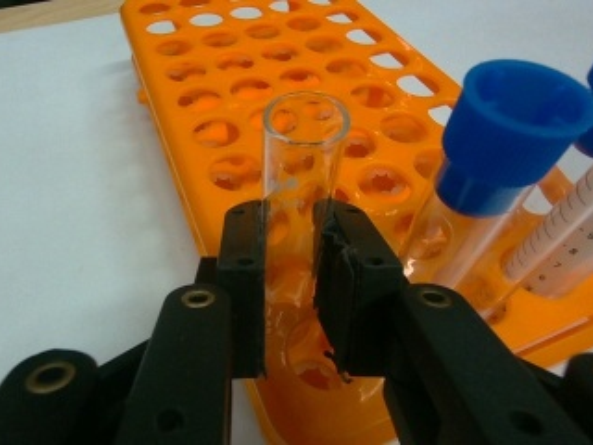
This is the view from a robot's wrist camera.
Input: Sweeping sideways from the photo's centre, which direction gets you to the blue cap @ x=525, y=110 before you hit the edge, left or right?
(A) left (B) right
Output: B
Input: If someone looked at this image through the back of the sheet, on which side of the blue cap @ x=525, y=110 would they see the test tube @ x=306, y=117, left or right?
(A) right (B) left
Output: A
